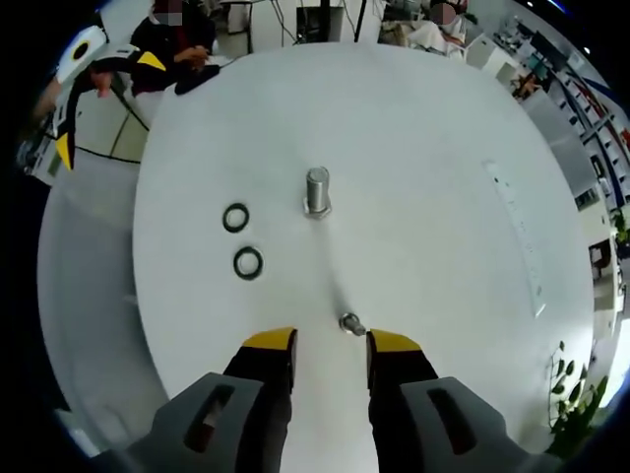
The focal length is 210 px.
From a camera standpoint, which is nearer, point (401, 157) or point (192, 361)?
point (192, 361)

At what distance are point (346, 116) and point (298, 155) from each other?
10.3cm

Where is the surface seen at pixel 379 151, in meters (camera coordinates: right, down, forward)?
(0.076, -0.119, 0.253)

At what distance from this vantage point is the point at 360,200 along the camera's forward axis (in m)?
0.23

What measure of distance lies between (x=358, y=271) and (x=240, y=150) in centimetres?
21.4

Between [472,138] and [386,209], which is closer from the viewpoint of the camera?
[386,209]

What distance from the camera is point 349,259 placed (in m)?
0.21

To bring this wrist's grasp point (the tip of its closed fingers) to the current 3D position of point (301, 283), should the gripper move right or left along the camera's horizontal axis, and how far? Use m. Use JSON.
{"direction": "left", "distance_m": 0.025}

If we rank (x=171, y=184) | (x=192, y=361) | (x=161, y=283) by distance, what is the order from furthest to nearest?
1. (x=171, y=184)
2. (x=161, y=283)
3. (x=192, y=361)

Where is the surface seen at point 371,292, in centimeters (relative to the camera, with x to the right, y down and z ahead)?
(5.0, 5.2, 20.7)

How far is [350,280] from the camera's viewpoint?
0.686 feet

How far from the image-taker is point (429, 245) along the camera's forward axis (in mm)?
223

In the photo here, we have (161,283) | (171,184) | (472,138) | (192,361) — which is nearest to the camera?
(192,361)

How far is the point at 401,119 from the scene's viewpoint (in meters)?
0.28

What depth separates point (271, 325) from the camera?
0.635 feet

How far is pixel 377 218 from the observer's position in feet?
0.75

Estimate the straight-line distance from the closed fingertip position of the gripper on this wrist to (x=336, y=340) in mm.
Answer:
78

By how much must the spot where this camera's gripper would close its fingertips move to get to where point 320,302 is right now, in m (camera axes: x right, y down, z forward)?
(-0.006, -0.001, 0.077)

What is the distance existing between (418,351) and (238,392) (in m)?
0.07

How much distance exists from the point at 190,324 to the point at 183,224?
120 mm

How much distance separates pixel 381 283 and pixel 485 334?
178mm

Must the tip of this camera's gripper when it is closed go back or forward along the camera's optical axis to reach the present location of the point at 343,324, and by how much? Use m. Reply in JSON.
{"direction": "forward", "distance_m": 0.068}

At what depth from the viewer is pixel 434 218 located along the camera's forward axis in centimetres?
23.2

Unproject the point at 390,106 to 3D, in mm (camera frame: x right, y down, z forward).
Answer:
(112, -223, 282)

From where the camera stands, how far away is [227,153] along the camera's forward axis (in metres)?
0.24

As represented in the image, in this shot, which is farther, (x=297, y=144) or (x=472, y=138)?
(x=472, y=138)

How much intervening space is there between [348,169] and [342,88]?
0.18 metres
